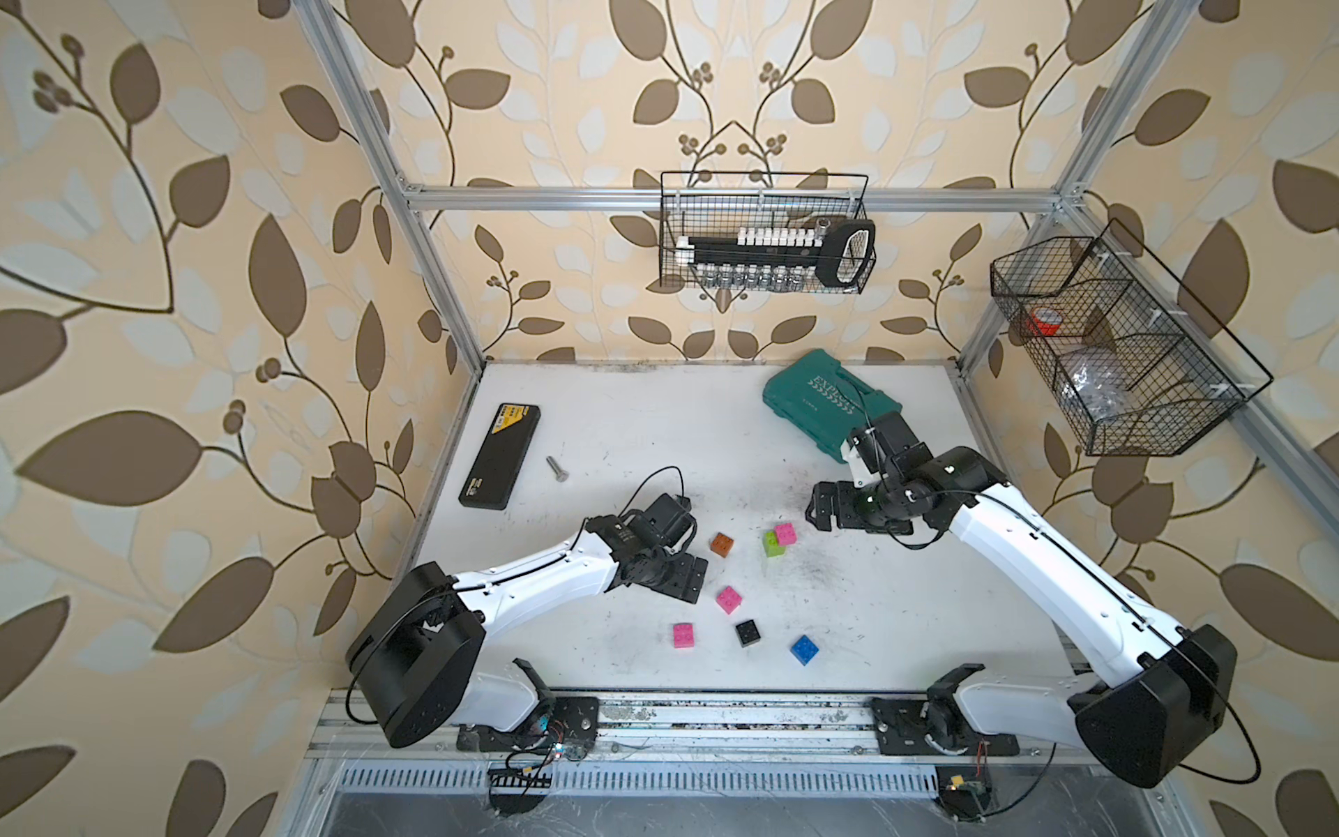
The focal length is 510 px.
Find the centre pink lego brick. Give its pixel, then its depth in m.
(729, 599), 0.869 m
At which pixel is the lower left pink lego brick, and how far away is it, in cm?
(684, 633), 82.3 cm
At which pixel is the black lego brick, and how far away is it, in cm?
(747, 631), 82.5 cm
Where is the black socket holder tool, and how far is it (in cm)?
(842, 254), 85.6 cm
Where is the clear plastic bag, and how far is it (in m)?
(1098, 387), 0.710 m
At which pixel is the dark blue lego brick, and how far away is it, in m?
(803, 650), 0.813 m
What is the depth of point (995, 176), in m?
0.915
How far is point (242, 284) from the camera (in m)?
0.637
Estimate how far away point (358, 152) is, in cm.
85.6
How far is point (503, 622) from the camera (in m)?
0.469
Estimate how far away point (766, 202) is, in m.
0.918
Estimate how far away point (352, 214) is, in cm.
84.4
